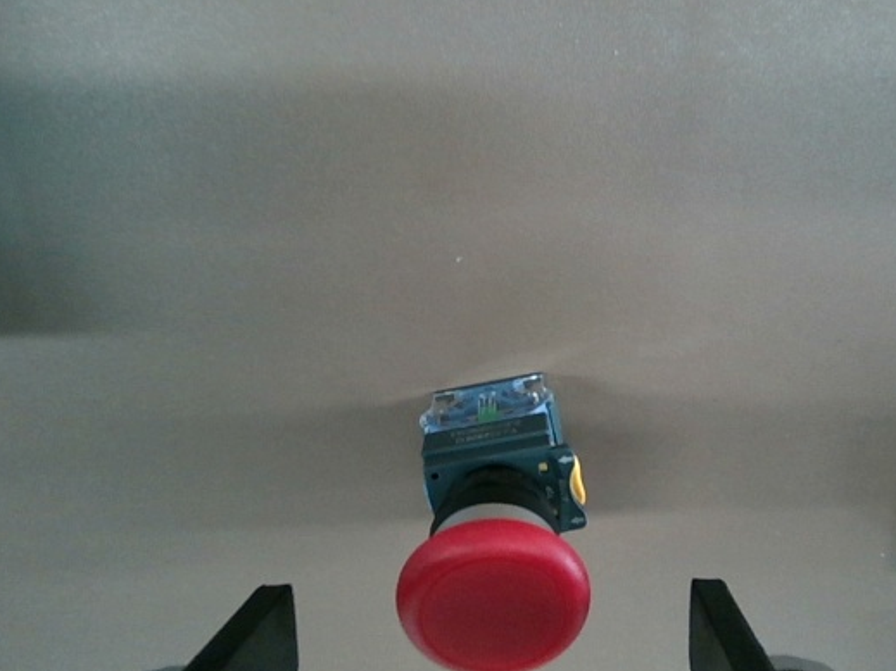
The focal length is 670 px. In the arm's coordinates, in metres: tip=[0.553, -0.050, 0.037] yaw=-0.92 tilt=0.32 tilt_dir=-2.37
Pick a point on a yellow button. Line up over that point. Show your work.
Yellow button: at (574, 480)
Where the gripper would land: (496, 598)
Gap right in the image ≈ 0.020 m
Gap up in the image ≈ 0.025 m
Image right, in the arm's axes = (cos(yaw), sin(yaw)) = (cos(-0.92), sin(-0.92)) = (0.606, -0.796)
Image up, in the arm's axes = (-sin(yaw), cos(yaw)) = (0.796, 0.606)
Move = gap right * image right + gap up * image up = 0.020 * (0.606, -0.796) + 0.025 * (0.796, 0.606) = (0.032, -0.001) m
Goal = tip + move = (0.553, -0.050) + (0.032, -0.001) = (0.585, -0.051) m
Length of the move = sqrt(0.032^2 + (-0.001)^2) = 0.032 m
Lined up before moving (within 0.02 m)? 0.032 >= 0.02, so no
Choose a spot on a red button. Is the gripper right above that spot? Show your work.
Red button: at (492, 597)
Where the gripper would land: (496, 598)
Gap right in the image ≈ 0.000 m
Gap up in the image ≈ 0.024 m
Image right, in the arm's axes = (cos(yaw), sin(yaw)) = (cos(-0.92), sin(-0.92)) = (0.606, -0.796)
Image up, in the arm's axes = (-sin(yaw), cos(yaw)) = (0.796, 0.606)
Move = gap right * image right + gap up * image up = 0.000 * (0.606, -0.796) + 0.024 * (0.796, 0.606) = (0.019, 0.015) m
Goal = tip + move = (0.553, -0.050) + (0.019, 0.015) = (0.572, -0.035) m
Length of the move = sqrt(0.019^2 + 0.015^2) = 0.024 m
Lined up (within 0.02 m)? 0.024 >= 0.02, so no
